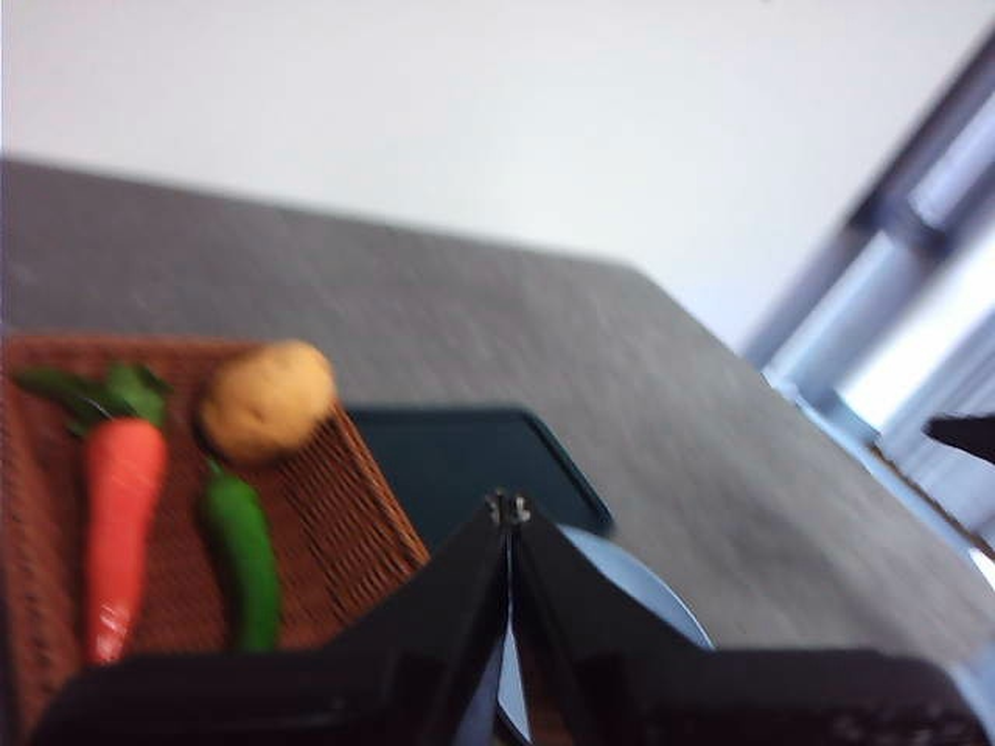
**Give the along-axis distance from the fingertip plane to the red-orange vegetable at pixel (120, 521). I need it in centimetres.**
about 19.0cm

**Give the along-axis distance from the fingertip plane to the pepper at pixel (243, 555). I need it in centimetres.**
about 20.0cm

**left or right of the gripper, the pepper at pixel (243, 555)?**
left

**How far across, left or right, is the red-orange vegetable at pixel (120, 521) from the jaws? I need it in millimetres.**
left by 193mm

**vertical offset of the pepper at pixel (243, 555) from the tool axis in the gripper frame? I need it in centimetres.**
down by 14.8cm

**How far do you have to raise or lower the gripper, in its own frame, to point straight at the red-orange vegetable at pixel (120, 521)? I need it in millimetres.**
down by 121mm

